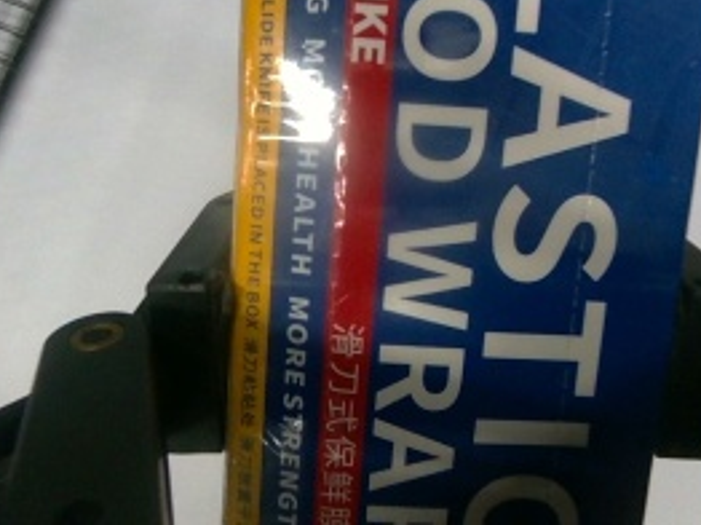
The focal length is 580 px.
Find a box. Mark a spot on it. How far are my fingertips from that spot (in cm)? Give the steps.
Where the fingertips would meet: at (406, 237), depth ≈ 11.2 cm
Box: at (480, 17), depth ≈ 6.0 cm
Forward = object depth - fingertip depth = 6.0 - 11.2 = -5.2 cm
Right of the fingertips ≈ 0.4 cm
Down from the fingertips ≈ -2.6 cm
Total distance = sqrt(forward^2 + right^2 + down^2) = sqrt((-5.2)^2 + 0.4^2 + (-2.6)^2) = 5.8 cm
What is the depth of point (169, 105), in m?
0.265
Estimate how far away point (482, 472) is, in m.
0.065
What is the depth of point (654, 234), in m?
0.063
